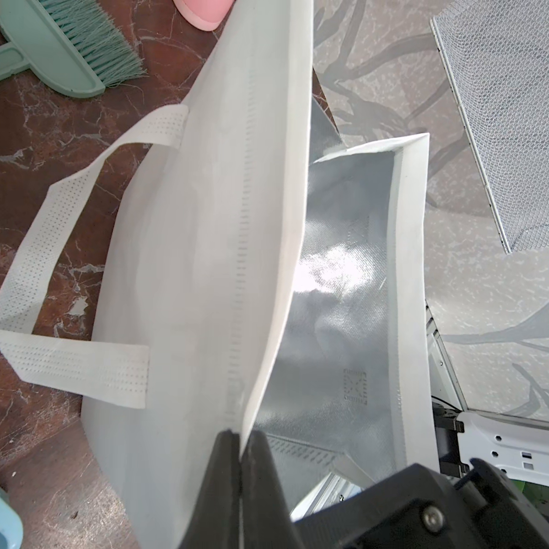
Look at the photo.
How far is the green hand brush displaced sideways from the gripper fingers? Answer: 192 millimeters to the left
What forward advance puts the fingertips level with the green hand brush? Answer: 344 millimeters
